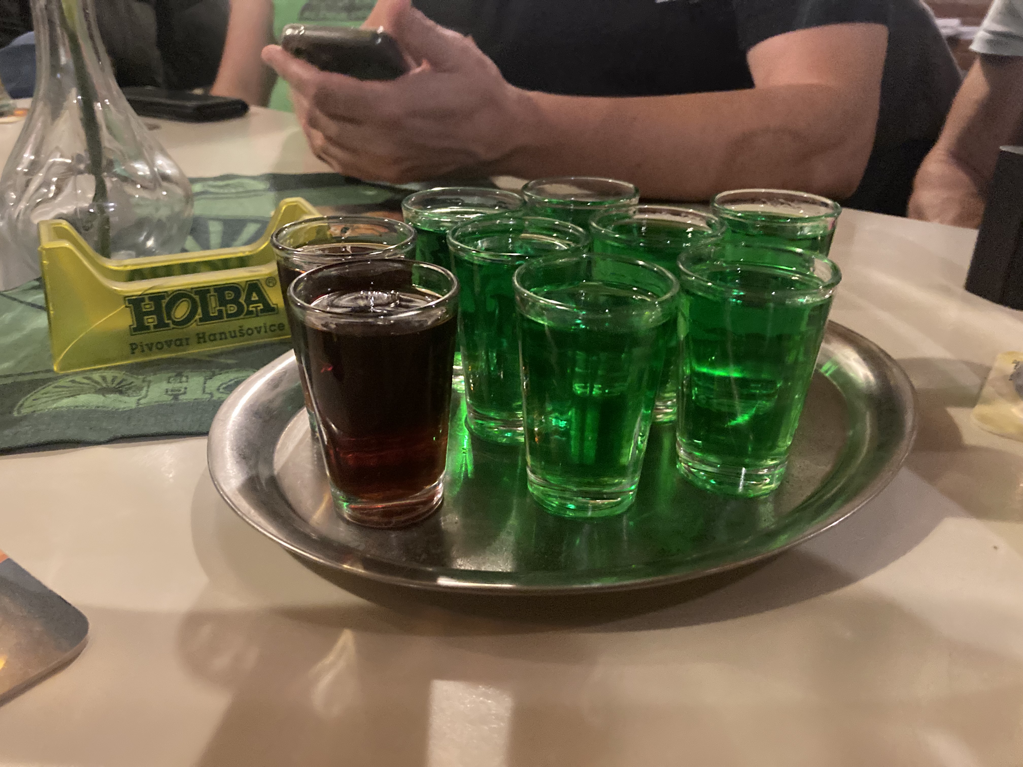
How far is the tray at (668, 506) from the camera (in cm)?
29.0
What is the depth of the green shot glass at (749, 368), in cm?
24.9
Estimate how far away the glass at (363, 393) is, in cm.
23.3
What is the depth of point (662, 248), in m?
0.266
